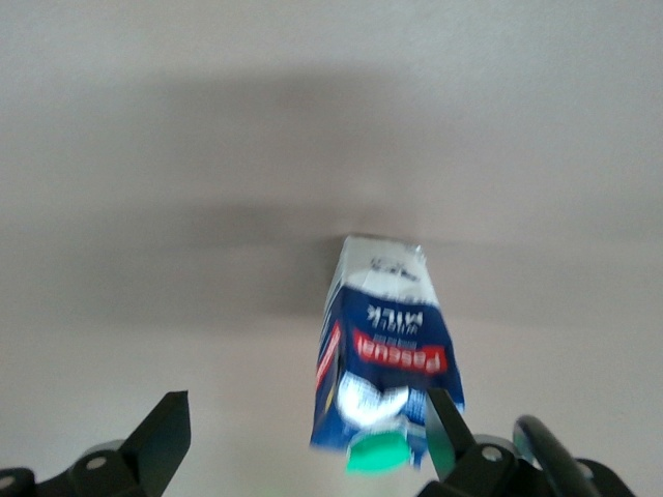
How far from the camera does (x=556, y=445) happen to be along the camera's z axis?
0.347 feet

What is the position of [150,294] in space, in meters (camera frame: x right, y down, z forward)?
(-0.193, 0.047, 0.419)

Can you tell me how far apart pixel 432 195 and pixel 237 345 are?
10.25 inches

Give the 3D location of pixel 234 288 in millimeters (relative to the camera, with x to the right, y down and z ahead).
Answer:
(-101, 39, 407)

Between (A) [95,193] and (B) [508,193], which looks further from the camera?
(A) [95,193]

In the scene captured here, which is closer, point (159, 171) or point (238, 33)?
point (238, 33)

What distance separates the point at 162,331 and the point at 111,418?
170 millimetres

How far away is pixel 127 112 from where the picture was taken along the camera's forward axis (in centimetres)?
34.0

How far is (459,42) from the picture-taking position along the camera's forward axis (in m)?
0.299

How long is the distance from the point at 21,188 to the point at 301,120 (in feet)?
0.916

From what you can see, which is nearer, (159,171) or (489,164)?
(489,164)

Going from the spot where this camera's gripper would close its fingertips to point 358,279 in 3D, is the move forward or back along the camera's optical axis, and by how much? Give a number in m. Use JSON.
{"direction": "forward", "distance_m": 0.124}

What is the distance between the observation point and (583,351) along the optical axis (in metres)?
0.409

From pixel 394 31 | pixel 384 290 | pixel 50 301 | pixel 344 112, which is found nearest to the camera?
pixel 384 290

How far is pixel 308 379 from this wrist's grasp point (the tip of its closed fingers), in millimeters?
301

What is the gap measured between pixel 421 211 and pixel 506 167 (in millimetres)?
79

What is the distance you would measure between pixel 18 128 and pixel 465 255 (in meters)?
0.419

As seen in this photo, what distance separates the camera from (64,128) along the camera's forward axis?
0.350 metres

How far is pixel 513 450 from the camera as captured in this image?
11.2cm

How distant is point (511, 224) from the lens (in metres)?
0.357

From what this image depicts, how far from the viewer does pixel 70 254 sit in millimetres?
405

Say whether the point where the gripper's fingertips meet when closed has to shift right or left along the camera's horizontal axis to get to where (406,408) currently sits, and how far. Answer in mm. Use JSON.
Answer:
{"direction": "right", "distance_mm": 46}

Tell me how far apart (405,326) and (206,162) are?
0.748ft

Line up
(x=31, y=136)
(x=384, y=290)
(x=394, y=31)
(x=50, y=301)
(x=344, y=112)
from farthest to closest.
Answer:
(x=50, y=301)
(x=31, y=136)
(x=344, y=112)
(x=394, y=31)
(x=384, y=290)

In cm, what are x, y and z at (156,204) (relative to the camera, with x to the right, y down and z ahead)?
(-16.6, -4.3, 37.4)

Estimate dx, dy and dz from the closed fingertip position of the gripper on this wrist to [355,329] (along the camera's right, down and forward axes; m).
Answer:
(0.023, -0.014, 0.068)

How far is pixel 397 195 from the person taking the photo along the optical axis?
353mm
